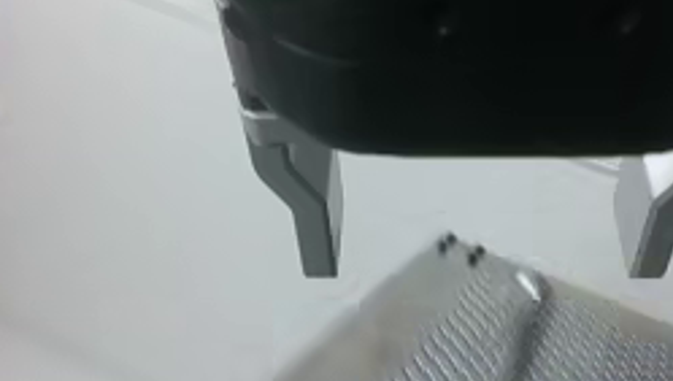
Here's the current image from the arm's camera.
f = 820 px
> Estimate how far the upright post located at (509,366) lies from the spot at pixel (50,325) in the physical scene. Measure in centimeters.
151 centimetres
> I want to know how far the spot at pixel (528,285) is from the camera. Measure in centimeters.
28 centimetres
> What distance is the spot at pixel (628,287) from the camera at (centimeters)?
118 centimetres
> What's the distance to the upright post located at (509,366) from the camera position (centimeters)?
28 centimetres
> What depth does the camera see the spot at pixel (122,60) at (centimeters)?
145 centimetres
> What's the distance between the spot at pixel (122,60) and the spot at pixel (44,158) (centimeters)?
26 centimetres
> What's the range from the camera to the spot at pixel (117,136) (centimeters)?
149 centimetres
